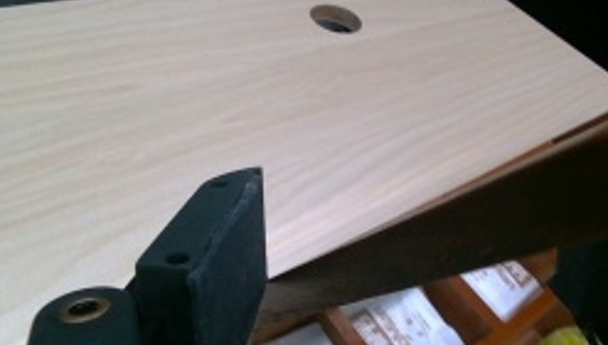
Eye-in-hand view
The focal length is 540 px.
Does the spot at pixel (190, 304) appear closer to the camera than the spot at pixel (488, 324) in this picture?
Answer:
yes
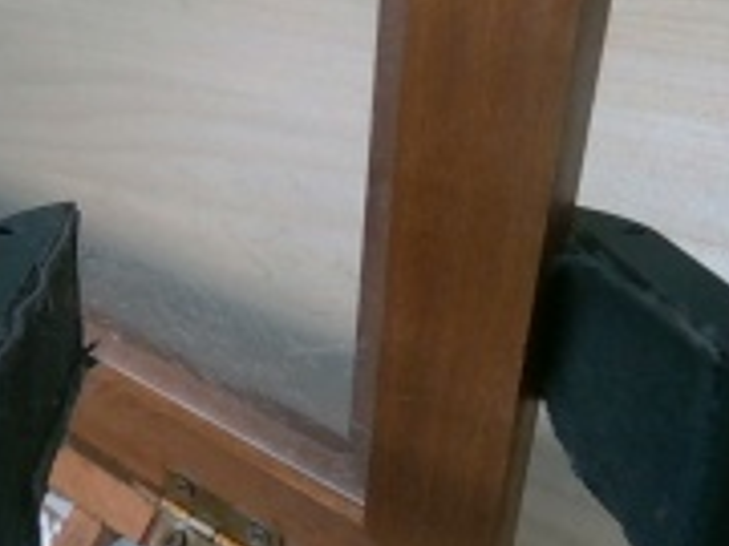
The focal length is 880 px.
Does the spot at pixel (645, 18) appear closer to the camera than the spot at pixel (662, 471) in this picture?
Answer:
no
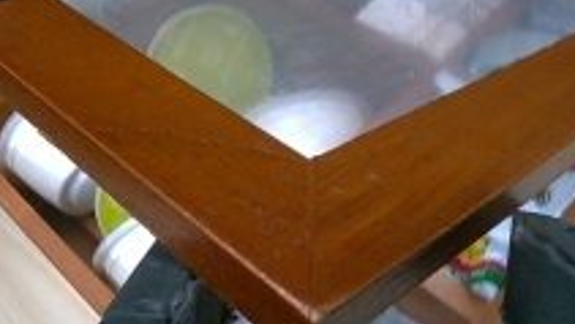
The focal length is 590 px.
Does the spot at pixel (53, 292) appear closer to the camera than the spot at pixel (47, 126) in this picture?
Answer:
no
